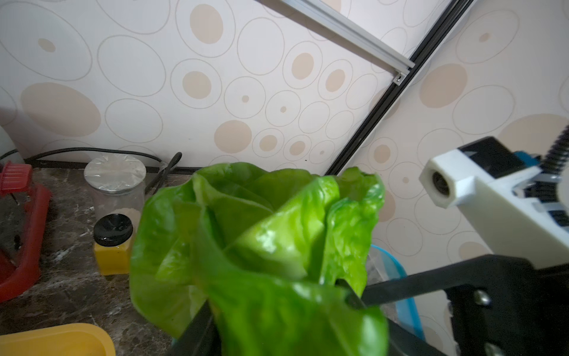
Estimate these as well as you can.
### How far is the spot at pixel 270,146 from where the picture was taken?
The spot at pixel 270,146 lies at roughly 0.634 m from the camera.

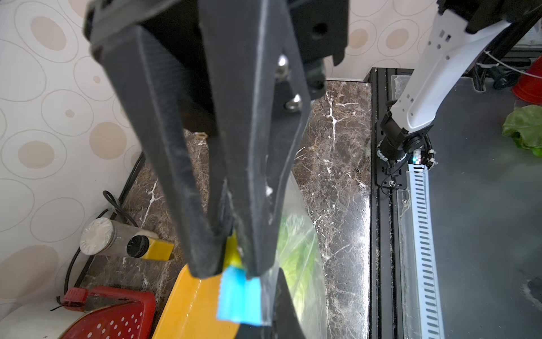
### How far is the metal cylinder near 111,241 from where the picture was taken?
The metal cylinder near 111,241 lies at roughly 0.379 m from the camera.

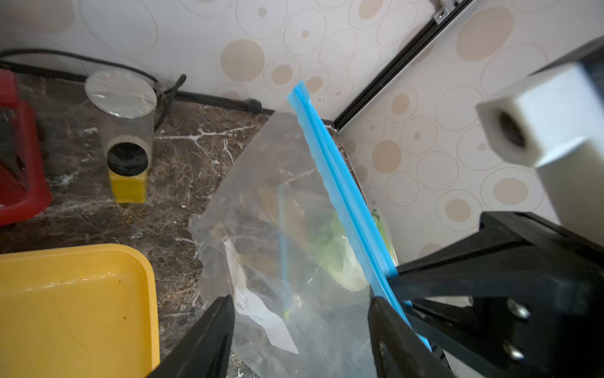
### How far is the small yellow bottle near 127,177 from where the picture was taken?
The small yellow bottle near 127,177 lies at roughly 0.283 m from the camera.

